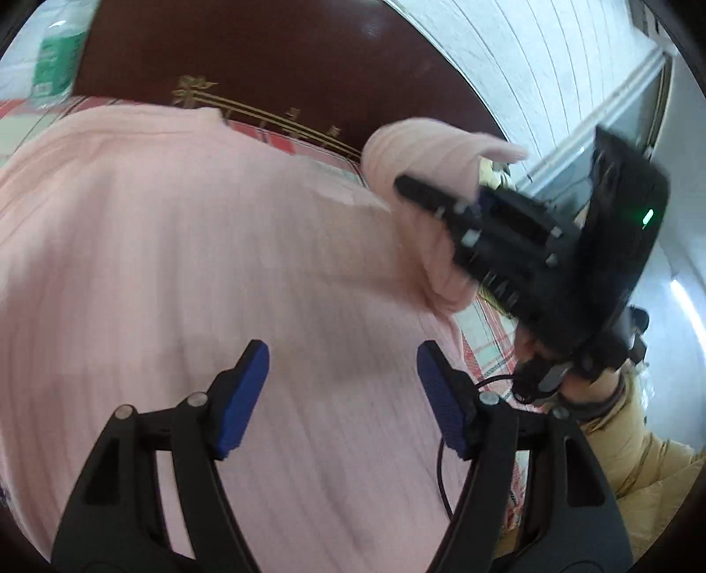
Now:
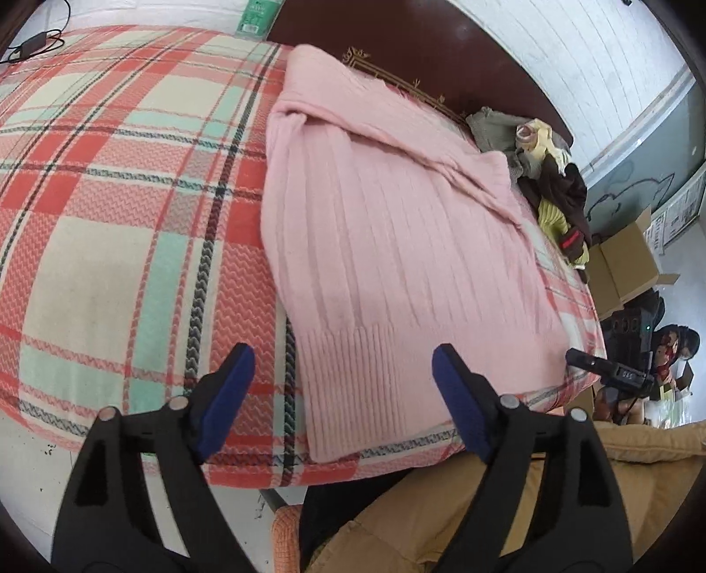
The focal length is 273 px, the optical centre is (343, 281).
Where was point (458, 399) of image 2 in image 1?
on the gripper
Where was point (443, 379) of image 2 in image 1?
on the gripper
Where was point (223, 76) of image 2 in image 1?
out of view
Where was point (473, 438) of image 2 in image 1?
on the gripper
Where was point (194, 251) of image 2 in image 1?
out of view
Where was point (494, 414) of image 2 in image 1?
on the gripper
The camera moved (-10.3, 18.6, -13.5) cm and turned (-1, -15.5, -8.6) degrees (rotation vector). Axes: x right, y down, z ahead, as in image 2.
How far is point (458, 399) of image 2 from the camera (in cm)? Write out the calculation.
Same point in image 1: it moves with the camera, so can't triangulate
Estimated depth ≈ 8.3 cm
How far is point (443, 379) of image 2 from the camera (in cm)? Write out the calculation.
Same point in image 1: it moves with the camera, so can't triangulate
Estimated depth ≈ 9.7 cm
